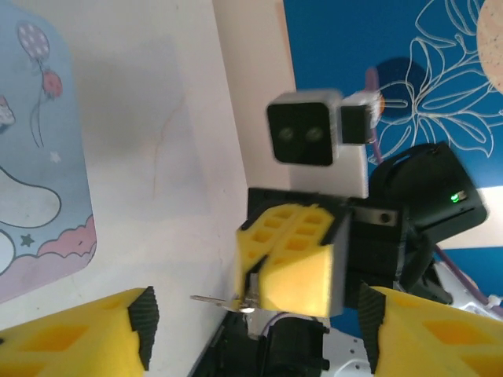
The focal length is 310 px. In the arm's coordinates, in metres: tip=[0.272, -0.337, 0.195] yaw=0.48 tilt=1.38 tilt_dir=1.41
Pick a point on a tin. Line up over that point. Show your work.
Tin: at (31, 157)
Where the gripper would land: left of the image
Error right in the image ~ -0.015 m (measured parallel to the ground, though from here the point appears right of the landing spot)
Error up in the image ~ 0.065 m
Image right, in the arm's axes = (cos(yaw), sin(yaw)) = (cos(0.48), sin(0.48)) = (0.887, 0.462)
Image up, in the arm's axes = (-sin(yaw), cos(yaw)) = (-0.462, 0.887)
Move = error right * image right + error up * image up = -0.015 * (0.887, 0.462) + 0.065 * (-0.462, 0.887) = (-0.043, 0.051) m
Goal = tip + move = (0.272, -0.337) + (-0.043, 0.051) = (0.229, -0.286) m
Distance to move = sqrt((-0.043)**2 + 0.051**2) = 0.067 m
Already lined up (within 0.02 m)? 0.067 >= 0.02, so no
